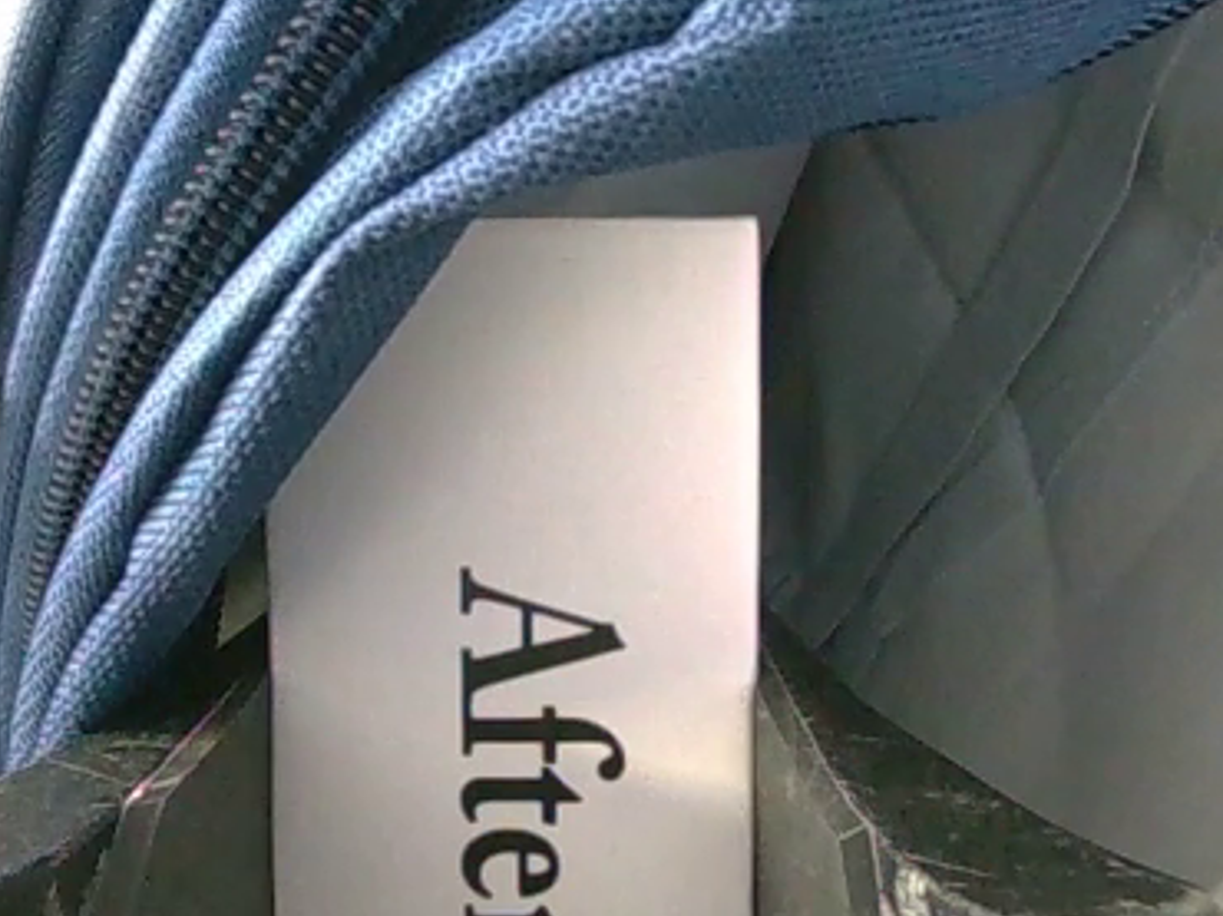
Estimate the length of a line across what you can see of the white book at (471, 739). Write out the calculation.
True size ≈ 3.6 cm
Endpoints: (272, 739), (748, 739)
Apparent size = 748 - 272 = 476 px
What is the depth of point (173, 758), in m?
0.094
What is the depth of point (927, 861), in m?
0.075
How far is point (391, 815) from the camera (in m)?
0.113
